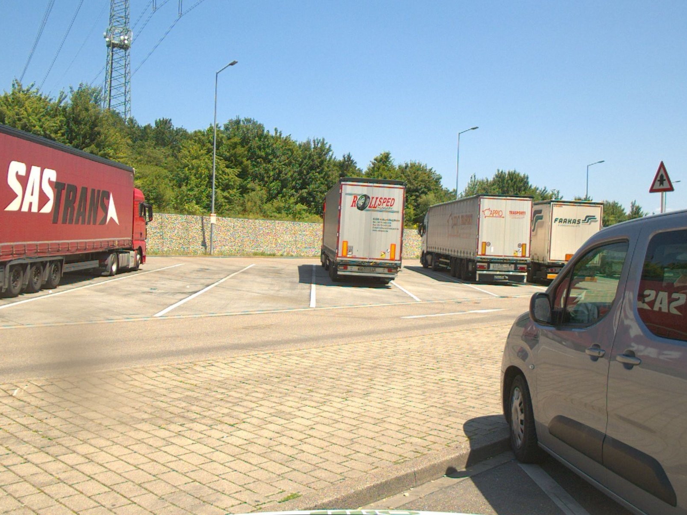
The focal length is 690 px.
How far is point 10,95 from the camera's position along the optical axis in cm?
4306

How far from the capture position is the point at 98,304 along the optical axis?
1703 centimetres

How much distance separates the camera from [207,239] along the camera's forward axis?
4827 cm

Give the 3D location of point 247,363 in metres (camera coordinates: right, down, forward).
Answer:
(-1.15, 1.21, 8.29)

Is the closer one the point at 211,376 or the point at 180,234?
the point at 211,376

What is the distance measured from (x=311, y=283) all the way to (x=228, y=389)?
20547 millimetres

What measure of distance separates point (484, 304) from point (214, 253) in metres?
30.2

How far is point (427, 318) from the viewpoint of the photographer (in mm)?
16091

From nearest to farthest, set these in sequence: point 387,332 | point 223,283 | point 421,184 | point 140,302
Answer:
point 387,332
point 140,302
point 223,283
point 421,184

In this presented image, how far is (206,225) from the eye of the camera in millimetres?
48364

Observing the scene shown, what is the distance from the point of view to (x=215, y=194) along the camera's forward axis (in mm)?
51671

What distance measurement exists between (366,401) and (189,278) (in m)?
20.8

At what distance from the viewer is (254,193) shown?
5543cm

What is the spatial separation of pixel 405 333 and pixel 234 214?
40388 mm

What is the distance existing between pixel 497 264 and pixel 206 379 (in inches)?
1053

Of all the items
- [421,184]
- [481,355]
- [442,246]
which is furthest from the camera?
[421,184]

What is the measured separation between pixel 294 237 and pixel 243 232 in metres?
5.18

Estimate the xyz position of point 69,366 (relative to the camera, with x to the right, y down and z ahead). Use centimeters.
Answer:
(-340, 129, 854)

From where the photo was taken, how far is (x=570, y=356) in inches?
178

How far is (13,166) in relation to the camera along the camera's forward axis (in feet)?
55.1

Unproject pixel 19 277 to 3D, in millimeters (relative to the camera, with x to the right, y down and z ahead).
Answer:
(-8388, 499, 17786)

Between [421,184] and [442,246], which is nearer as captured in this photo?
[442,246]
